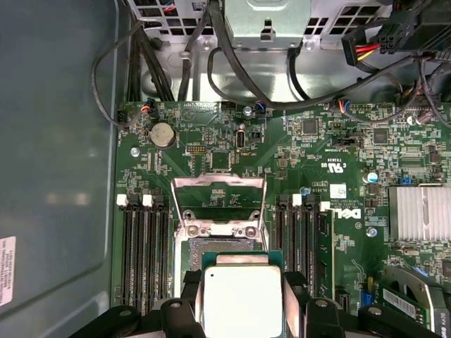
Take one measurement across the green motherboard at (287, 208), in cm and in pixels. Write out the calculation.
Real size ≈ 21.9 cm
Edges: (115, 207), (389, 209)
Size in pixels = √((389 − 115)² + (209 − 207)²) = 274 px
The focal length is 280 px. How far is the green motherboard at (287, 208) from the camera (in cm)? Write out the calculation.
Distance = focal length × real size ÷ size in pixels = 280 × 21.9 ÷ 274 = 22.4 cm
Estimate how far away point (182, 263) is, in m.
0.224
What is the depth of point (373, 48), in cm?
19.1
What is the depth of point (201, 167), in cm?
23.2
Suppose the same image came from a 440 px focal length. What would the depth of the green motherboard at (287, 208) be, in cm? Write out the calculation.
Distance = focal length × real size ÷ size in pixels = 440 × 21.9 ÷ 274 = 35.2 cm
